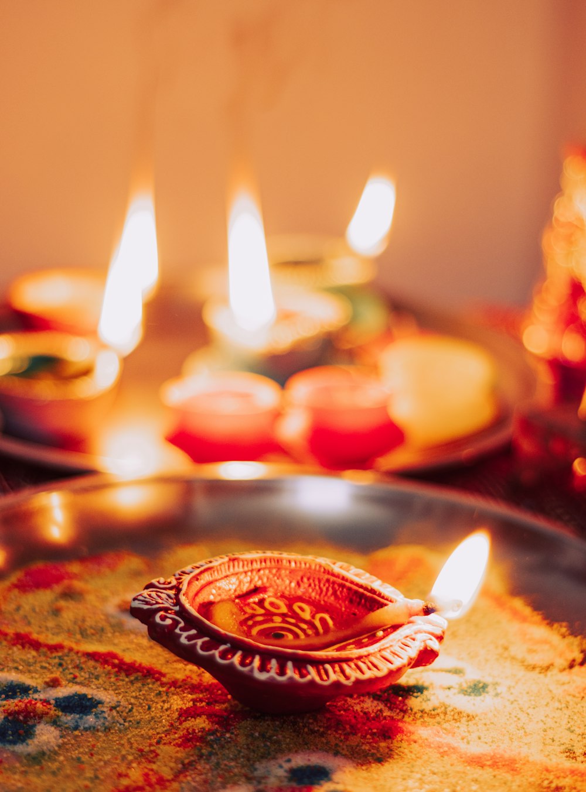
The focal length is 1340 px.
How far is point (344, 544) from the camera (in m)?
0.323
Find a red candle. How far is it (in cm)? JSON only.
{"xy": [338, 417], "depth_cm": 42.0}
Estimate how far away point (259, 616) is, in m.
0.272
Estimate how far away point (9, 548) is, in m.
0.307
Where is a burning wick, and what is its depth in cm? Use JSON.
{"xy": [393, 614], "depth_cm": 26.9}
